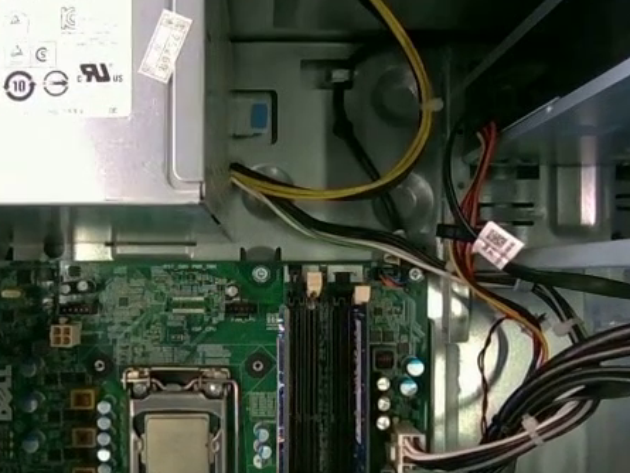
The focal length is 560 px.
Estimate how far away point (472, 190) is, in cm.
23.1
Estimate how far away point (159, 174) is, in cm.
12.4
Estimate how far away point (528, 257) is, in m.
0.192
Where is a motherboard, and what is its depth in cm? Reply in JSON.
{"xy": [156, 319], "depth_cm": 26.5}
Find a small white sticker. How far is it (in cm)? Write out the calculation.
Position in the image: (166, 43)
Edge pixels: (153, 78), (178, 14)
Span in pixels = √((178 − 153)² + (78 − 14)²) = 69 px
Physical span ≈ 1.5 cm
Depth = focal length × physical span / span in pixels = 560 × 1.5 / 69 = 12.2 cm
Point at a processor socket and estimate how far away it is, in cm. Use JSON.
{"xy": [176, 449], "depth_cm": 25.9}
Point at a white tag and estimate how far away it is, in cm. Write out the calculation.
Position in the image: (497, 241)
Edge pixels: (479, 234), (514, 258)
Span in pixels = √((514 − 479)² + (258 − 234)²) = 42 px
Physical span ≈ 1.3 cm
Depth = focal length × physical span / span in pixels = 560 × 1.3 / 42 = 17.3 cm
